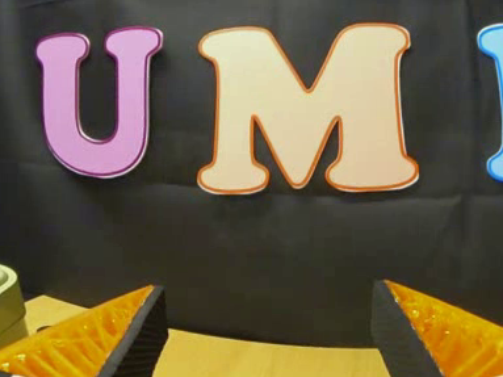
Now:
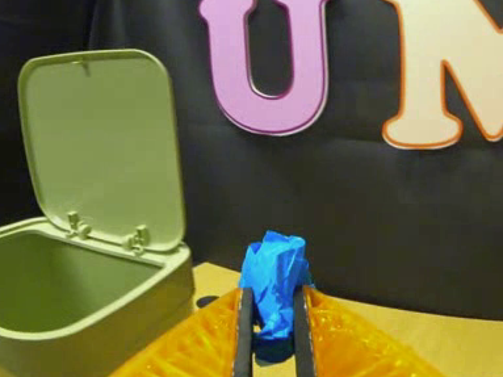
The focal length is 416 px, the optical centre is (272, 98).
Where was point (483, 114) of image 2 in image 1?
[288, 164]
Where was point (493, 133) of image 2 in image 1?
[297, 181]
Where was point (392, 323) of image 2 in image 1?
[225, 349]
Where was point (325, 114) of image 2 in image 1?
[145, 160]
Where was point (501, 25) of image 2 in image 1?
[308, 85]
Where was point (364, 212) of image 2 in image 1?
[181, 250]
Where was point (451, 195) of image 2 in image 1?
[263, 235]
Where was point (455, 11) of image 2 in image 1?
[267, 71]
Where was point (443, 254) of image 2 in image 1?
[258, 288]
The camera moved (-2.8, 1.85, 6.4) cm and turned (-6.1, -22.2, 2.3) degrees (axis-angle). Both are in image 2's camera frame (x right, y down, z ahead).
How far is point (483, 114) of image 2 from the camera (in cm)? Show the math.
Same point in image 1: (288, 164)
Lens distortion: too large to triangulate
Depth ≈ 57.0 cm
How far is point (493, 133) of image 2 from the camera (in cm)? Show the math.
Same point in image 1: (297, 181)
Lens distortion: too large to triangulate
Depth ≈ 56.1 cm
